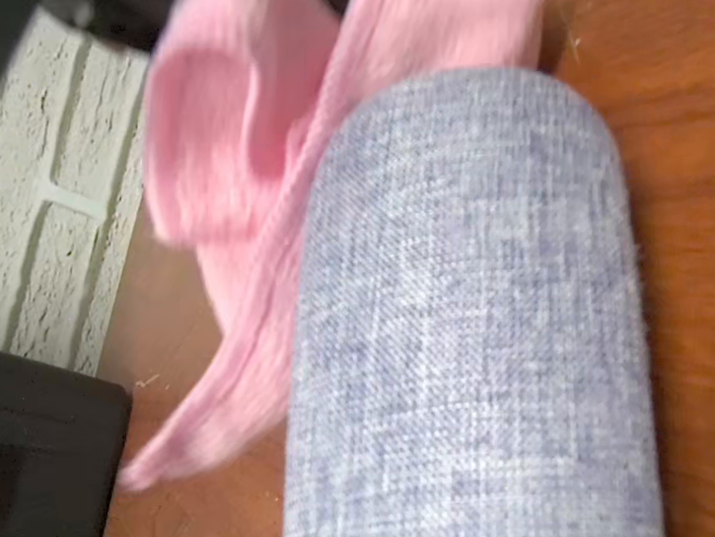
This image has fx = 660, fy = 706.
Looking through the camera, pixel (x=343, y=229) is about 11 centimeters away.
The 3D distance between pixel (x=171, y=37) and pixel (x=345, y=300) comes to 7 centimeters.
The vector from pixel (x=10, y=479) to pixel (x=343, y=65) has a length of 35 centimeters.
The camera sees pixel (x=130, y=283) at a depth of 60 centimeters.
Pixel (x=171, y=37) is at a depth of 15 centimeters.
